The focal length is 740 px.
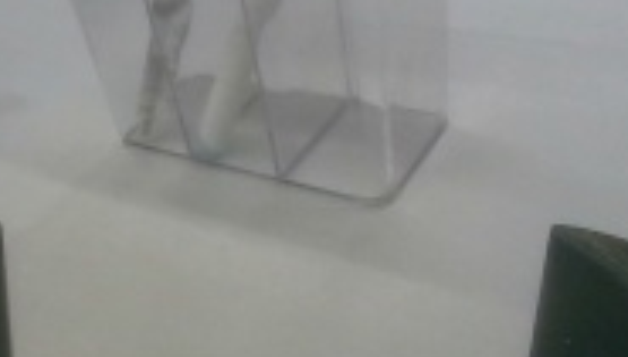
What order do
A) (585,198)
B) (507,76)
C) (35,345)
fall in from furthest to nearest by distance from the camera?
1. (507,76)
2. (585,198)
3. (35,345)

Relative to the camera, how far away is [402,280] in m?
0.23

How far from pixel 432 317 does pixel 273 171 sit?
8.7 centimetres

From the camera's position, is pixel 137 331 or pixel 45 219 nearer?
pixel 137 331

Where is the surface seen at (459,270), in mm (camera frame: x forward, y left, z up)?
(236, -44, -29)

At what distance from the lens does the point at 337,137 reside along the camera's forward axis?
0.25 metres

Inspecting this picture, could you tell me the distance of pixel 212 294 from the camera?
240mm

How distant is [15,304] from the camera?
0.808 ft

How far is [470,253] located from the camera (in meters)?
0.24

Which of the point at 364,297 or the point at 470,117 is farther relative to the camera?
the point at 470,117

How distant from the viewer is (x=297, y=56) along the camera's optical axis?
23.7 centimetres

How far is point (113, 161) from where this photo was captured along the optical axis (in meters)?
0.31

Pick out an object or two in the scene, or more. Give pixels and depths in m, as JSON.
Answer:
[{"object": "holder", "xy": [368, 11], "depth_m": 0.218}]

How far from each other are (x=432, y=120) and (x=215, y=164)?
0.09 metres

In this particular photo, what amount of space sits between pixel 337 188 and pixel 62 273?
10.4 cm

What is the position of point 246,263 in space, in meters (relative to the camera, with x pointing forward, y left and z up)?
(0.249, 0.023, -0.029)

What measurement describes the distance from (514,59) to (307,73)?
123mm

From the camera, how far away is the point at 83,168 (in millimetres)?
306
